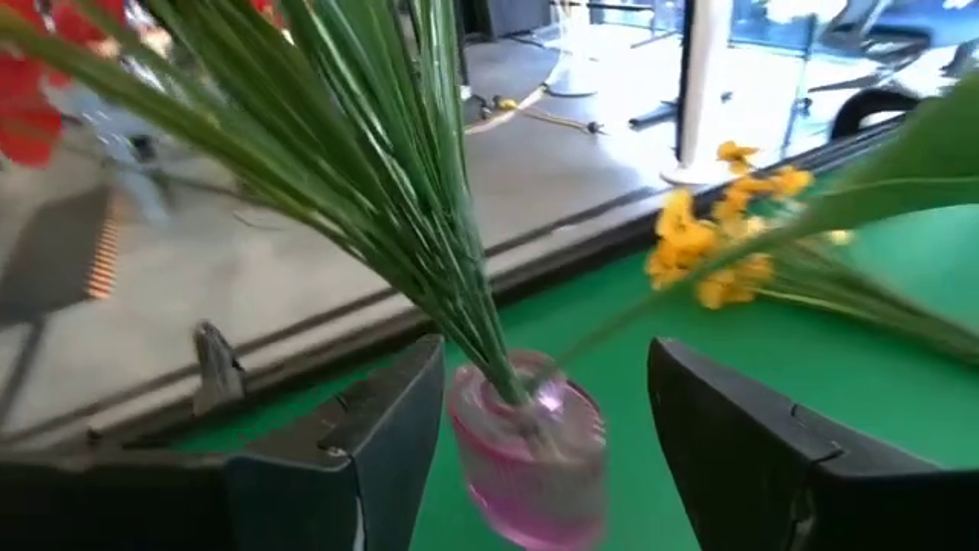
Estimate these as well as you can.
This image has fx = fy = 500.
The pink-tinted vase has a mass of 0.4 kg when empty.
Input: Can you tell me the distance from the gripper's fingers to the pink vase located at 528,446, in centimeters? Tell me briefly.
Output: The distance separating the pink vase located at 528,446 from the fingertips is 5.6 cm.
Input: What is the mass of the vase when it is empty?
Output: The empty vase has a mass of 0.4 kg.
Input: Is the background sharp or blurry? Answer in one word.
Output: Blurry
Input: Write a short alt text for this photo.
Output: A gripper's dark fingers on either side of a pink-tinted vase holding long green stems, with yellow flowers lying on a green surface.
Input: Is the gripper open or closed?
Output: The gripper is open, with a gap between its two dark fingers.
